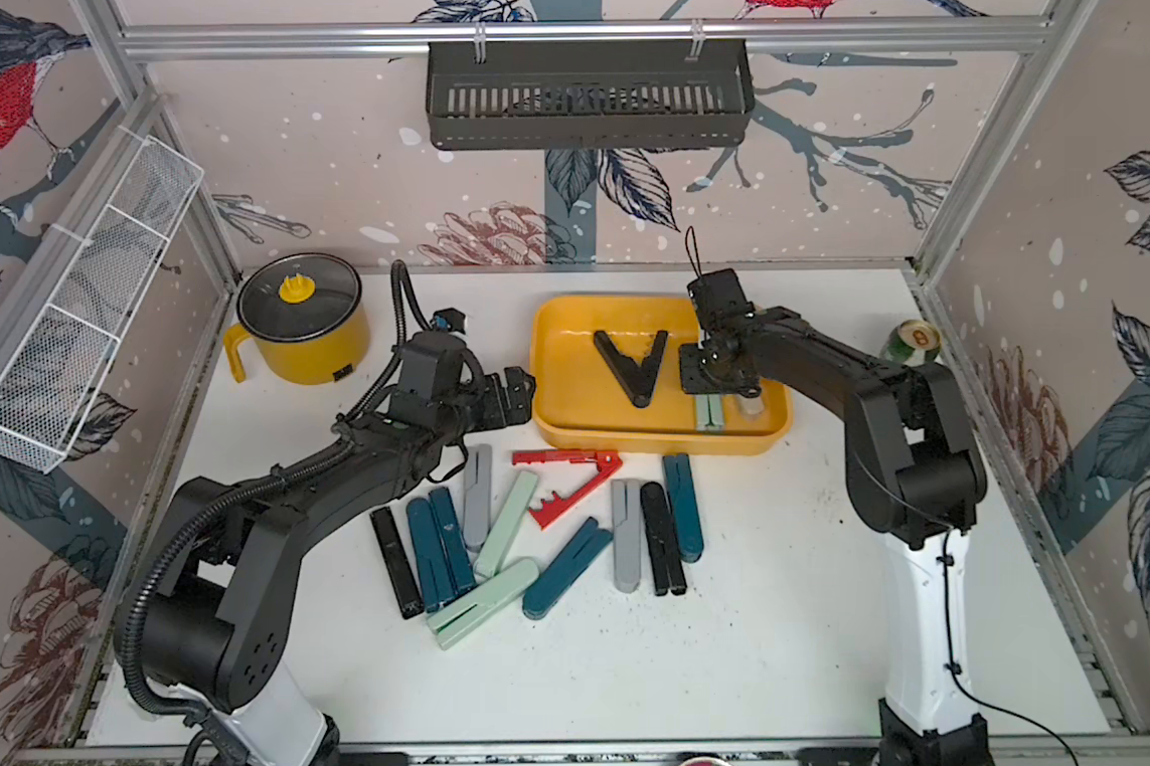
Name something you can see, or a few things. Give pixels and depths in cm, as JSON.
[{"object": "dark teal right pruning pliers", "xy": [680, 487], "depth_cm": 95.1}, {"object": "black left pruning pliers", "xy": [390, 540], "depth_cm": 90.0}, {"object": "green white small bottle", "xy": [913, 341], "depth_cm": 99.3}, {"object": "dark teal angled pruning pliers", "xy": [590, 538], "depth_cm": 91.0}, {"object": "black middle pruning pliers", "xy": [666, 566], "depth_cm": 88.7}, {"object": "yellow plastic storage box", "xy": [579, 406], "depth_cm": 105.4}]
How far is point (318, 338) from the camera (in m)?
0.990
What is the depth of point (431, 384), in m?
0.720
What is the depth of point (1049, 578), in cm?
91.4
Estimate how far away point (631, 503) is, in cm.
93.2
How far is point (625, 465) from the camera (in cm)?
99.1
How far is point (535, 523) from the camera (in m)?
0.931
